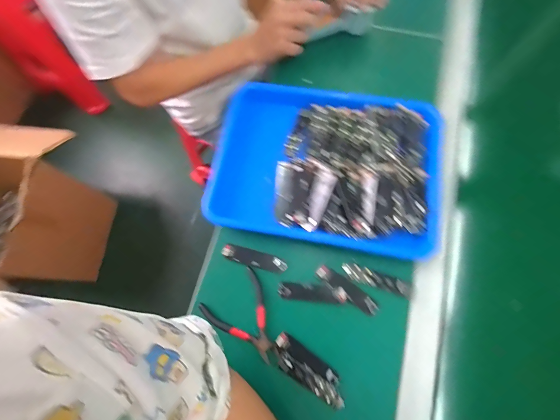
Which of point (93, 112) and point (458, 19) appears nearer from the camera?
point (458, 19)

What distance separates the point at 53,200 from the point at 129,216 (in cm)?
53.0

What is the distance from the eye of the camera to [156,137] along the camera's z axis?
1449mm

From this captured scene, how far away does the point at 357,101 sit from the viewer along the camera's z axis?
1.530 ft

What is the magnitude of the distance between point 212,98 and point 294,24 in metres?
0.271

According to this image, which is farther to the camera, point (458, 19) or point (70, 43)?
point (458, 19)

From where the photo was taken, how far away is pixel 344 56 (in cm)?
55.2

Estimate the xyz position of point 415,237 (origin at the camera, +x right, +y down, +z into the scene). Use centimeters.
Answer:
(18.9, 3.8, 39.5)

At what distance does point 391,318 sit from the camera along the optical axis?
391 millimetres

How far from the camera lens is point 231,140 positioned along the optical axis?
460mm

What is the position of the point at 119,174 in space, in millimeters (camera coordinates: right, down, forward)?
(-827, -183, 1462)

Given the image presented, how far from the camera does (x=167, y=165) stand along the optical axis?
149.1 centimetres

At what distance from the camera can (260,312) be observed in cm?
39.5

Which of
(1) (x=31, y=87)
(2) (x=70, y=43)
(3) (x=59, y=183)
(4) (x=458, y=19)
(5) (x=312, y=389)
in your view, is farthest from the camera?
(1) (x=31, y=87)

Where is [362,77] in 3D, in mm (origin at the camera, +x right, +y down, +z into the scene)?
(166, -265, 567)

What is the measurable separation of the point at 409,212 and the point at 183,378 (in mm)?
334

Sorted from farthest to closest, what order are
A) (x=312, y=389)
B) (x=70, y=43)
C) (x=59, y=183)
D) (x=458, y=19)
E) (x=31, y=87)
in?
(x=31, y=87), (x=59, y=183), (x=458, y=19), (x=70, y=43), (x=312, y=389)

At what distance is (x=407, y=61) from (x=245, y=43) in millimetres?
306

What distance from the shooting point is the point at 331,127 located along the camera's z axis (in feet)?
1.513

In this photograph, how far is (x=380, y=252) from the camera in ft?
1.277

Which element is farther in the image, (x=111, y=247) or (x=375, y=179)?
(x=111, y=247)

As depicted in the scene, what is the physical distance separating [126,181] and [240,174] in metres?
1.267

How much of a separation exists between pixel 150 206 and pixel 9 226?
0.721 metres
